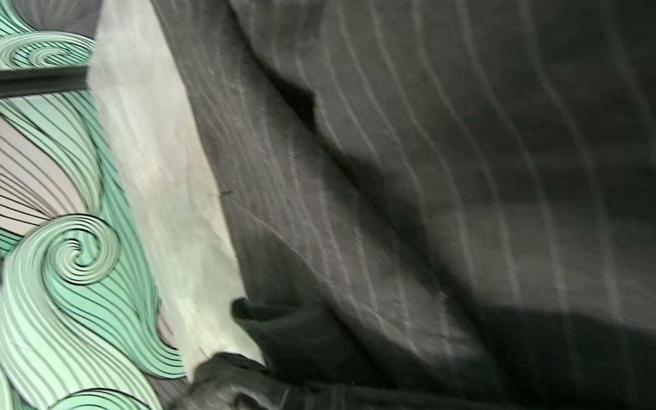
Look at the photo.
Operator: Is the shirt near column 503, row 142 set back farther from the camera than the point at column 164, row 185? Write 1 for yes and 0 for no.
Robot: 0
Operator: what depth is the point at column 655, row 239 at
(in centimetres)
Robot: 7.5 centimetres
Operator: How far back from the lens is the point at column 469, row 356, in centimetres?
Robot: 10.8 centimetres
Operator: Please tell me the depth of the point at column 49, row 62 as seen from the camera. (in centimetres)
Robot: 52.1 centimetres
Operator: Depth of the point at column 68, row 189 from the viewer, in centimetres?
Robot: 56.8 centimetres
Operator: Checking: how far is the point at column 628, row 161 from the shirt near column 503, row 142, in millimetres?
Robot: 23 millimetres
